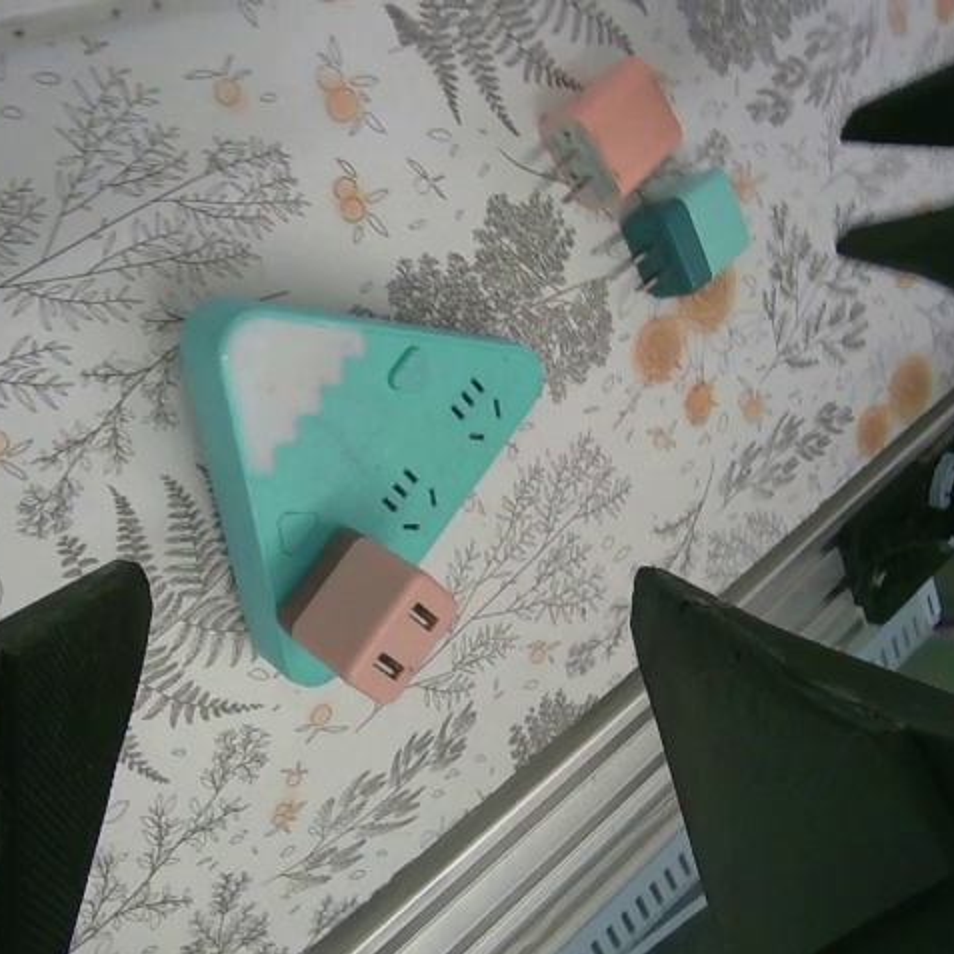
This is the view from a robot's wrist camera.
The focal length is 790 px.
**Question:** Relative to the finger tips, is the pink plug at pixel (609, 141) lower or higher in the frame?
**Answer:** higher

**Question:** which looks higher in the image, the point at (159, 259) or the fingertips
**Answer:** the point at (159, 259)

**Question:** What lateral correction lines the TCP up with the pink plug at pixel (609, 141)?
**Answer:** right by 0.086 metres

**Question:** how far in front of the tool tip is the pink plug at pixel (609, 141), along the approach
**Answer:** 0.219 metres

